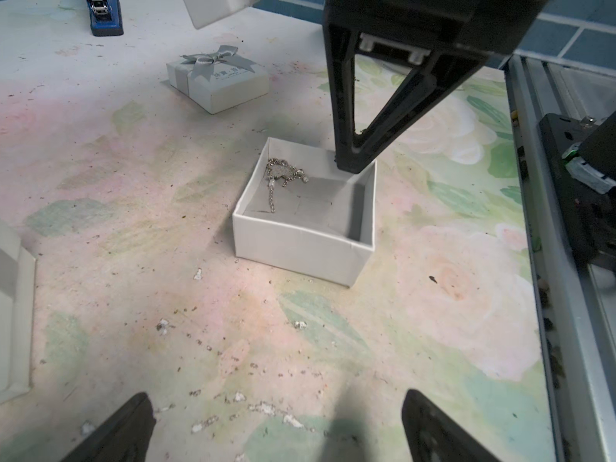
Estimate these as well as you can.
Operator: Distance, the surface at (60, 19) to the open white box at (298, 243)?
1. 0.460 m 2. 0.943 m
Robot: 1.
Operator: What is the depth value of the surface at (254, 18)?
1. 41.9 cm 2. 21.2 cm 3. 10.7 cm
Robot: 1.
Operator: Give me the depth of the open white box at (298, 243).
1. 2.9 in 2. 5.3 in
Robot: 2.
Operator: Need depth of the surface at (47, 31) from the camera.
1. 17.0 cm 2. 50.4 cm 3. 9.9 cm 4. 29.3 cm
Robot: 4.
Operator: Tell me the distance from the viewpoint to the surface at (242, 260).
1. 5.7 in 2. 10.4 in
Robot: 1.
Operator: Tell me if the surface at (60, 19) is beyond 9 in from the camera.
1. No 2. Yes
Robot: 2.
